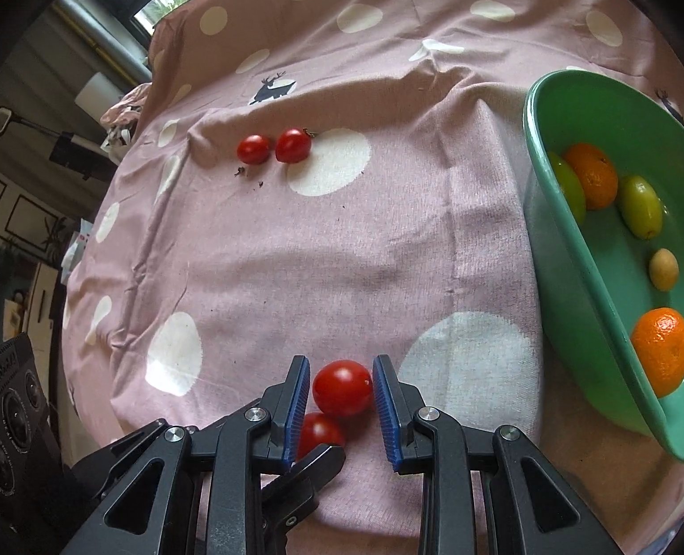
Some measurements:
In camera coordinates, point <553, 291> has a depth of 0.078 metres.
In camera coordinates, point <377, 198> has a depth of 0.169 metres.
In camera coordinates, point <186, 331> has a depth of 0.180 metres.
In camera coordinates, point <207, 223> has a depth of 0.217 metres.
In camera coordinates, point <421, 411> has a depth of 0.077 metres.
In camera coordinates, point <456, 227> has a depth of 0.127 metres.
